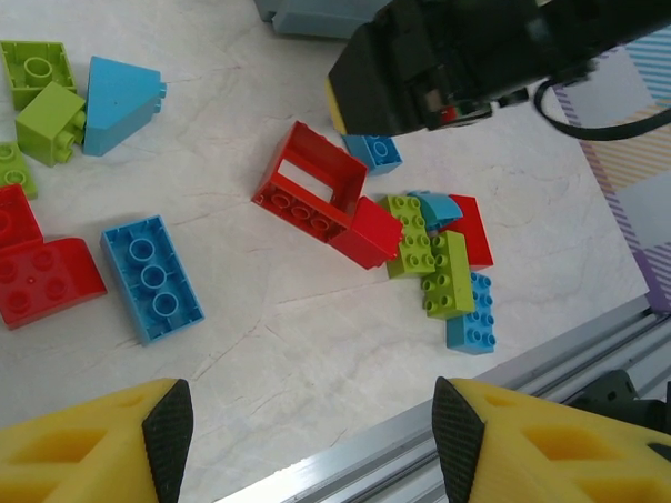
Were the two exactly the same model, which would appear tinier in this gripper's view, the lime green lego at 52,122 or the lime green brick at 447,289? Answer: the lime green brick
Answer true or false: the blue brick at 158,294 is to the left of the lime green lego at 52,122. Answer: false
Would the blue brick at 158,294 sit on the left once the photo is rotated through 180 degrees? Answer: no
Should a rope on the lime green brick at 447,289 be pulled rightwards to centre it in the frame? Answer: no
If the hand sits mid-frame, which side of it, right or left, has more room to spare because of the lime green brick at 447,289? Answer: left
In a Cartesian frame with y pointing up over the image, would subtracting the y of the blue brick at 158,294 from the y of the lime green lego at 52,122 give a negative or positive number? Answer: positive
